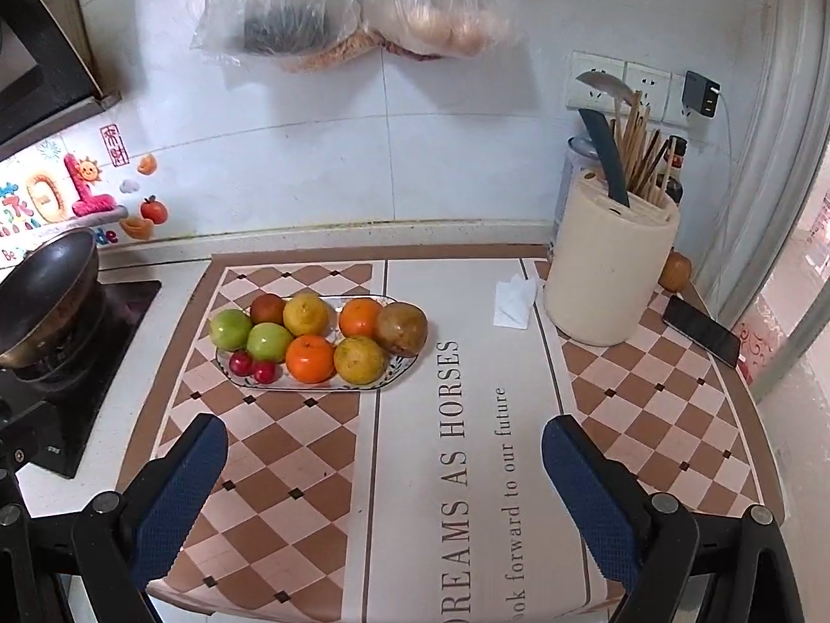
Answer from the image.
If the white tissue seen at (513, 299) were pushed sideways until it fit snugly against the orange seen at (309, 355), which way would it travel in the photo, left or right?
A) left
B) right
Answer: A
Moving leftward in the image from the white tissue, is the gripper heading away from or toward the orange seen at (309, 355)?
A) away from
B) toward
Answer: B
